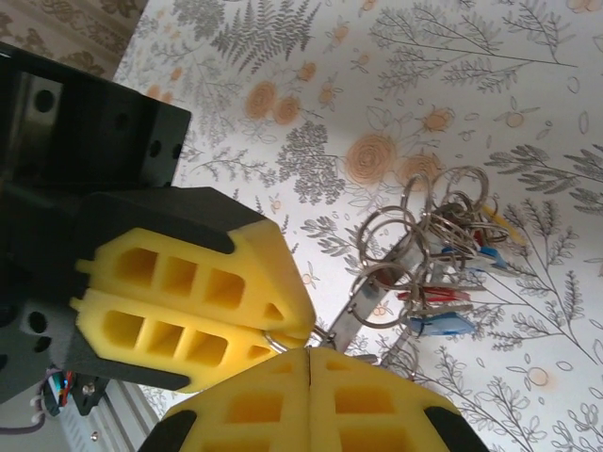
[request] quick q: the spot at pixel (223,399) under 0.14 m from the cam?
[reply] yes
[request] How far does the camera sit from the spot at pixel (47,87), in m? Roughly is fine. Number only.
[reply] 0.10
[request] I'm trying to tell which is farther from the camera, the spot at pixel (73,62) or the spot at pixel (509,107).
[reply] spot at pixel (73,62)
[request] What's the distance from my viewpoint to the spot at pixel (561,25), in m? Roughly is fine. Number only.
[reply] 0.22
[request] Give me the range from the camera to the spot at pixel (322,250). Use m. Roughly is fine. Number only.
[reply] 0.29
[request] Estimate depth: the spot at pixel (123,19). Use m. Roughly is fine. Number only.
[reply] 0.63
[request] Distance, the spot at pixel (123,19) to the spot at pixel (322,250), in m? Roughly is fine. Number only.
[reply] 0.61
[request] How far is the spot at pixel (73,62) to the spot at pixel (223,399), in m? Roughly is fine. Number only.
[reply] 0.73
